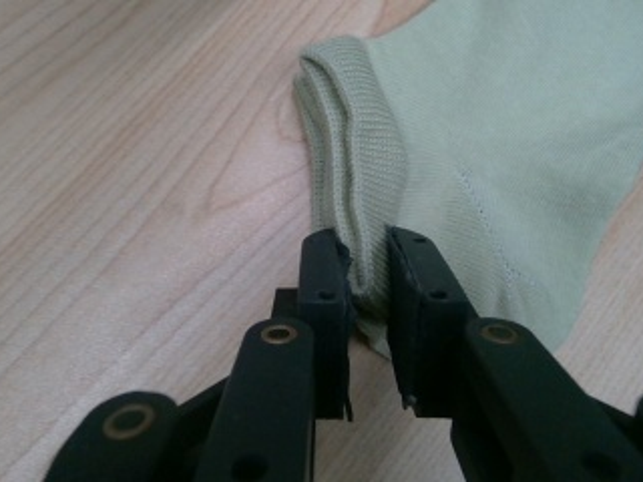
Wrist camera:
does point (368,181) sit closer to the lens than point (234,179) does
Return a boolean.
true
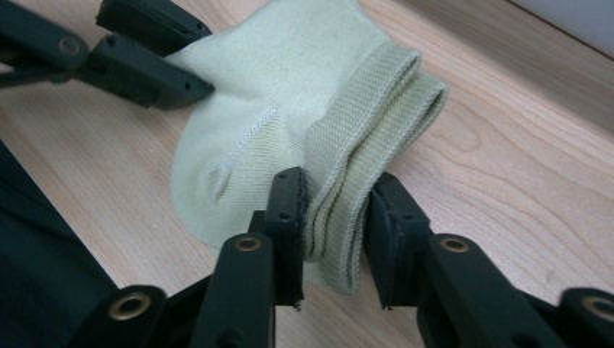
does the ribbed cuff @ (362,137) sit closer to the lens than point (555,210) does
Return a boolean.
true
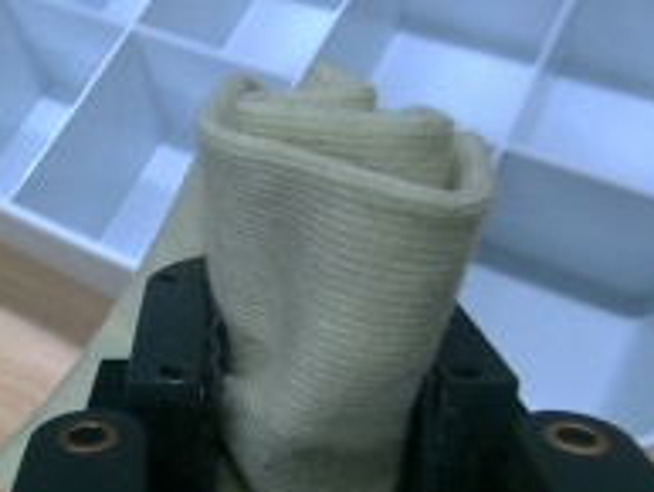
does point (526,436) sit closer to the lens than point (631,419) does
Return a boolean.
true
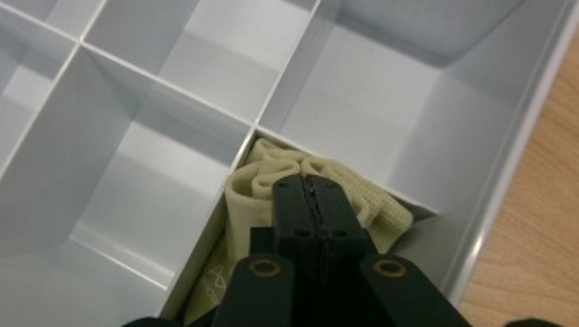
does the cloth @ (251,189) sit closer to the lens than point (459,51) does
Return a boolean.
true
